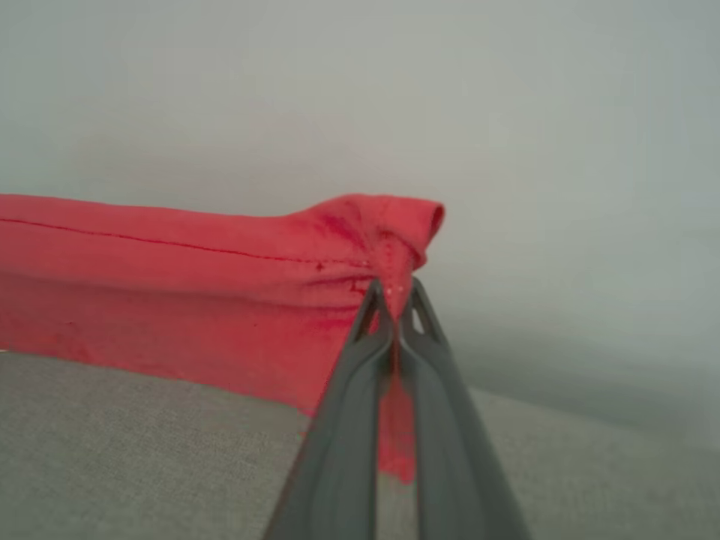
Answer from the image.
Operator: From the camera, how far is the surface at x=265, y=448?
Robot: From where the picture was taken, the surface at x=265, y=448 is about 22.0 centimeters away.
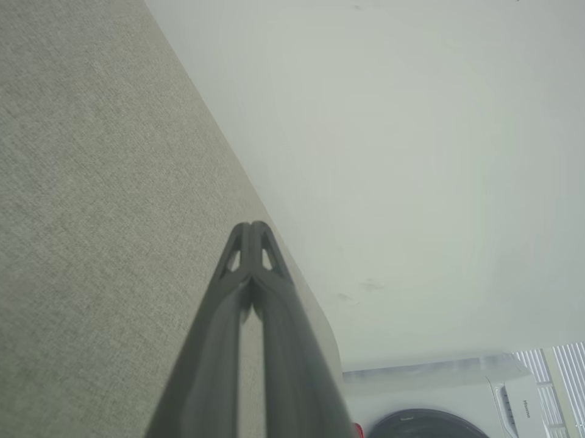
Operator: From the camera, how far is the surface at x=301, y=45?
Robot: From where the picture was taken, the surface at x=301, y=45 is about 53.9 centimeters away.
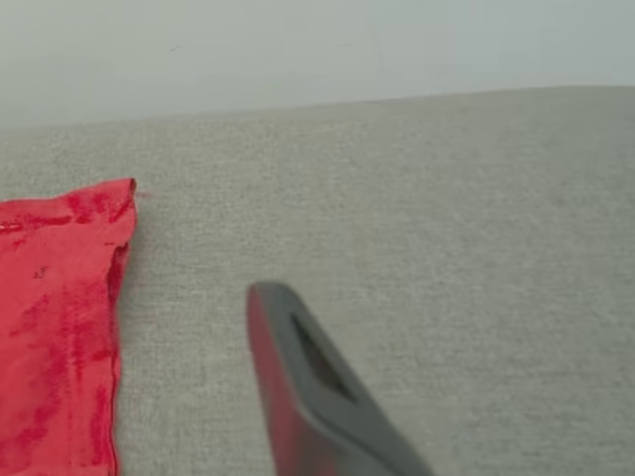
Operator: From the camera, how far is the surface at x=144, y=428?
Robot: From where the picture was taken, the surface at x=144, y=428 is about 23.8 centimeters away.
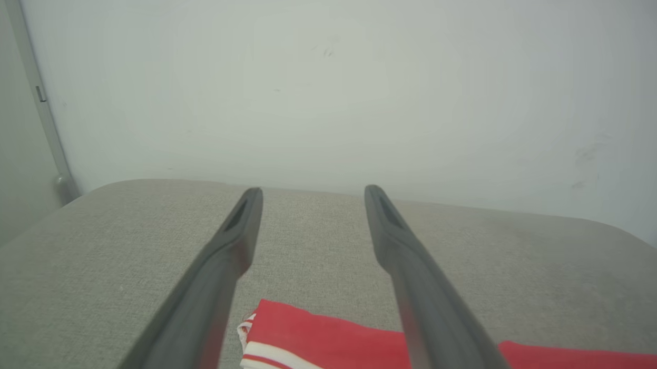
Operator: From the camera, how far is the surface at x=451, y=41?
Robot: From where the picture was taken, the surface at x=451, y=41 is about 55.9 centimeters away.
